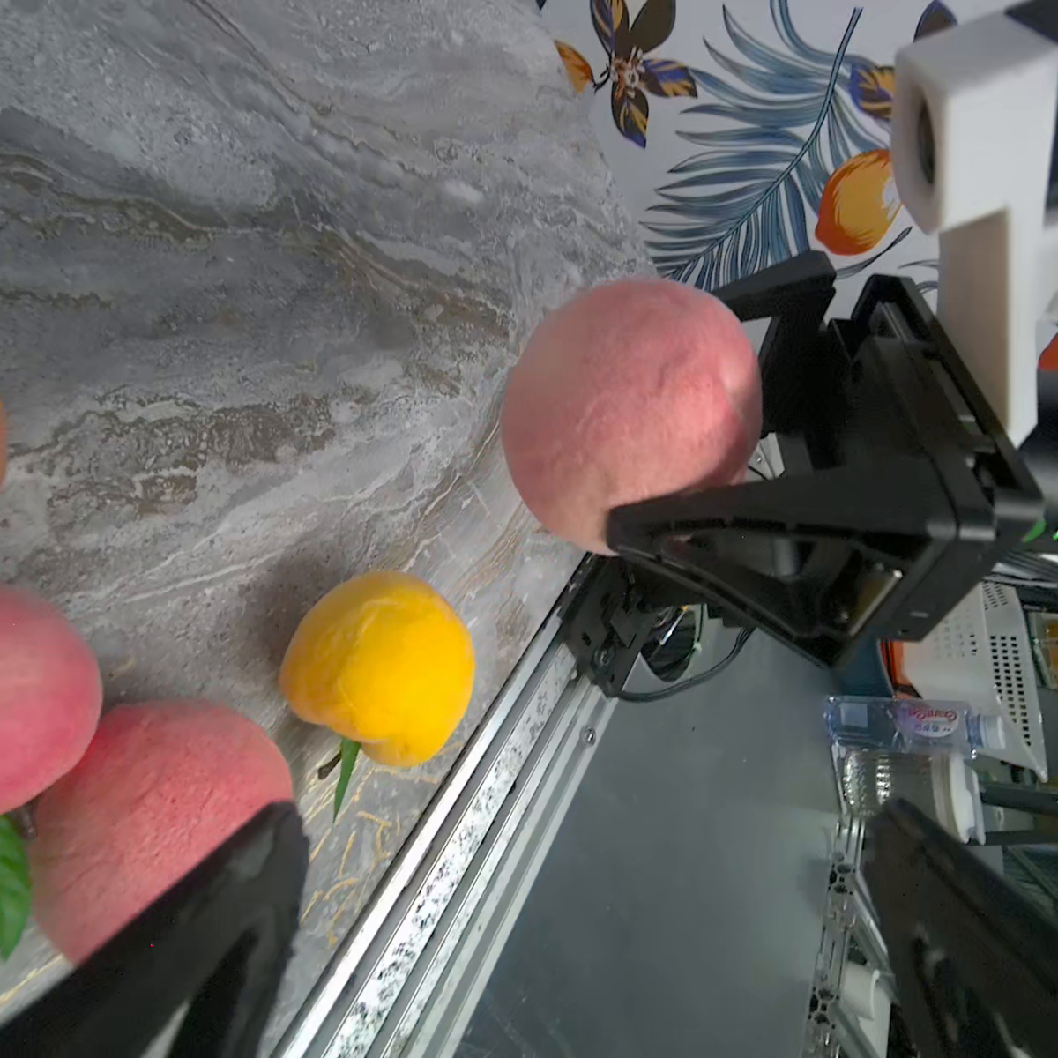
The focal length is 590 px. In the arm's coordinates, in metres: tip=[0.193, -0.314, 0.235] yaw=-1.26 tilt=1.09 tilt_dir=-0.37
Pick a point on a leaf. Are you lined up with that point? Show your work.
Leaf: at (3, 857)
Where the gripper would land if it went straight down: (221, 763)
Offset right in the picture ≈ -0.045 m
Offset up in the picture ≈ -0.020 m
Picture right, in the arm's axes = (cos(yaw), sin(yaw)) = (cos(-1.26), sin(-1.26)) = (0.306, -0.952)
Picture up, in the arm's axes = (-sin(yaw), cos(yaw)) = (0.952, 0.306)
Move = offset right × picture right + offset up × picture up = -0.045 × (0.306, -0.952) + (-0.020) × (0.952, 0.306) = (-0.033, 0.037) m
Target = tip + move = (0.193, -0.314) + (-0.033, 0.037) = (0.160, -0.277) m
Distance to move = √((-0.033)² + 0.037²) = 0.050 m
Lined up (within 0.02 m)? 0.050 ≥ 0.02, so no
